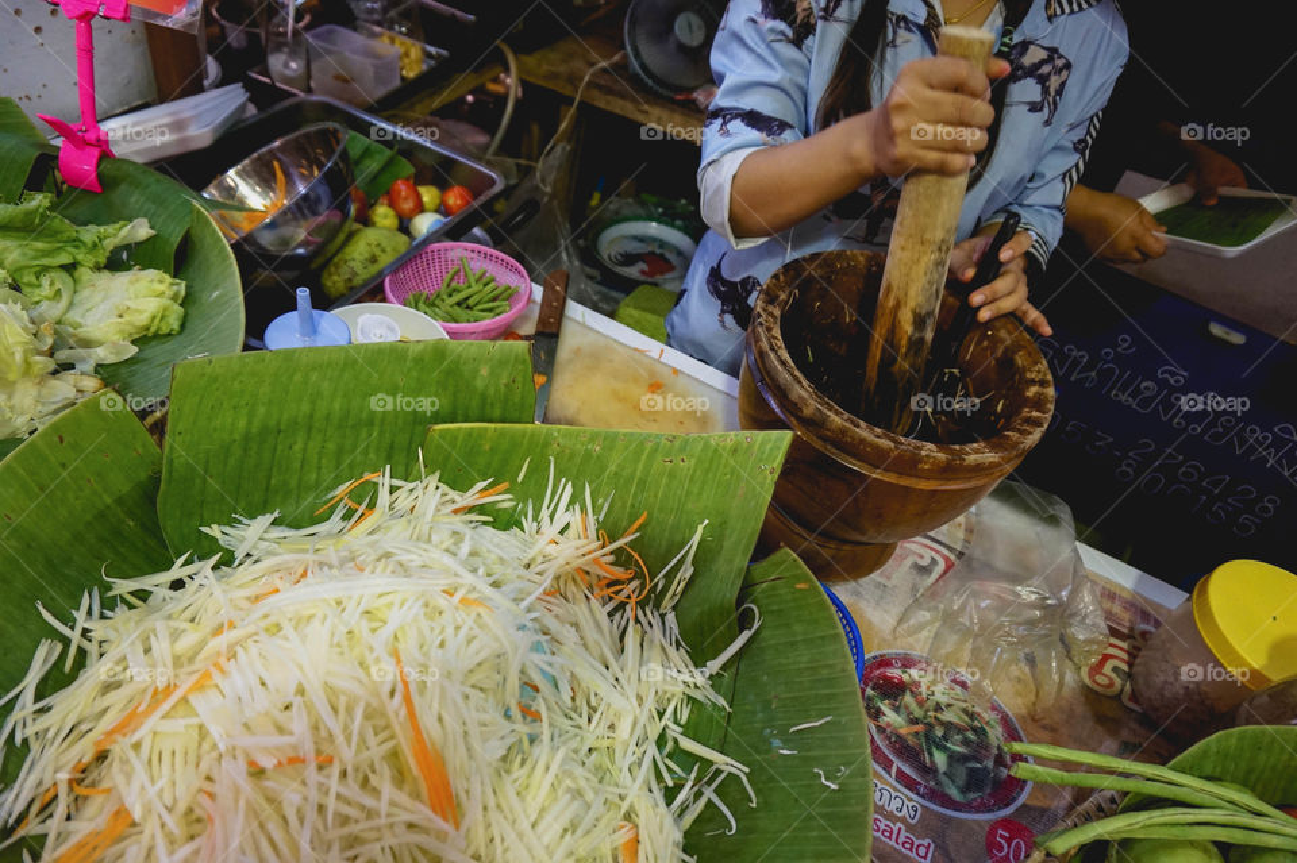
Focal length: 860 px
Query: In this image, which is closer: the long bean at [1143, 773] or the kitchen knife at [547, 335]?
Result: the long bean
Query: depth check: the plastic bag at [1013, 601] vs the wooden mortar at [853, 454], which is farther
Result: the plastic bag
Query: Planning a pinch grasp on the wooden mortar at [853, 454]: how wide is it (cm)?
Result: 21.3 centimetres
Query: Along the viewing direction, how far away is the wooden pestle at [918, 270] (cm)?
Result: 57.6 centimetres
Query: What's the range from the camera to the shredded carrot at [427, 756] (cm)?
Result: 42.9 centimetres
